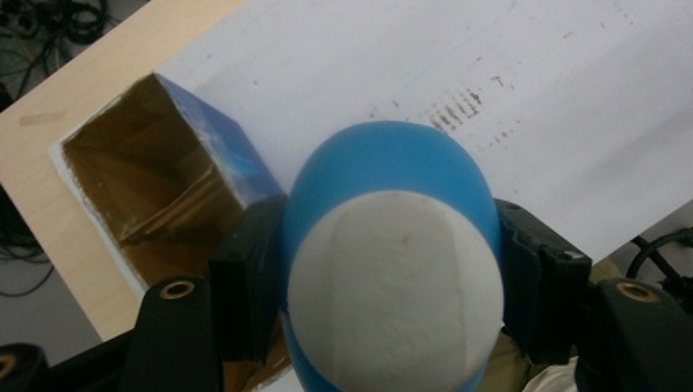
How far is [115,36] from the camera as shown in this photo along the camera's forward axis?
0.469 m

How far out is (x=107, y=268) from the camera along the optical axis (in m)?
0.464

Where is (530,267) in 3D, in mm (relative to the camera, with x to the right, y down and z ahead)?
(40, 16, 78)

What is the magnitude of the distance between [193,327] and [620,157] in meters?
0.494

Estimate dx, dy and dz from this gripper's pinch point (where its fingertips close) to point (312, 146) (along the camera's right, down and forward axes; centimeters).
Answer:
(-5.1, -6.8, 31.8)

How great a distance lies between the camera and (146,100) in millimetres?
299

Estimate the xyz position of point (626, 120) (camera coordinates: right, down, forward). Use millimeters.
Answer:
(325, -89, 409)

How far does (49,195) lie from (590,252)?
2.260ft

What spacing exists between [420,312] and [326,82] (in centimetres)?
40.2

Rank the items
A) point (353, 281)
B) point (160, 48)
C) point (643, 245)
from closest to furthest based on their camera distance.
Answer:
1. point (353, 281)
2. point (160, 48)
3. point (643, 245)

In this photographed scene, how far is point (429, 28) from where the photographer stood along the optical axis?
425 millimetres

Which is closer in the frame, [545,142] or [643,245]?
[545,142]

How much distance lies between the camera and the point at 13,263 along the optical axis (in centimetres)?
119.6

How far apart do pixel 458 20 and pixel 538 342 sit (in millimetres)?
432

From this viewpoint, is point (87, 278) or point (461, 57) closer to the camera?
point (461, 57)

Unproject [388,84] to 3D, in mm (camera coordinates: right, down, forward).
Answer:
(49, -135, 427)

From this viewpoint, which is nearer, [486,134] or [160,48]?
[486,134]

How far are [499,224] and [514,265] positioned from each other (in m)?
0.012

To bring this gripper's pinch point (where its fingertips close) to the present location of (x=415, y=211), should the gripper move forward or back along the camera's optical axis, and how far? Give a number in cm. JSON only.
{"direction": "back", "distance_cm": 4.4}

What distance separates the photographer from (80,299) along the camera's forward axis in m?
0.471

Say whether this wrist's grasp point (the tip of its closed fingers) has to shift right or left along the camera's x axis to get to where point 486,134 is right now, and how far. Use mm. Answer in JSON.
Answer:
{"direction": "right", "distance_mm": 155}

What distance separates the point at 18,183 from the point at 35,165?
0.034 meters

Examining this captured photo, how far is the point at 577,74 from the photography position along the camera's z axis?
0.413 meters

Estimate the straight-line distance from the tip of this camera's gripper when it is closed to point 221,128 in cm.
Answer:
27.6

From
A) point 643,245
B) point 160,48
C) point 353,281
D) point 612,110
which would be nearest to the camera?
point 353,281

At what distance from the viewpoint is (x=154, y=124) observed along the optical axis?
33.9 cm

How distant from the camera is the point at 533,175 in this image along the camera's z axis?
0.414 m
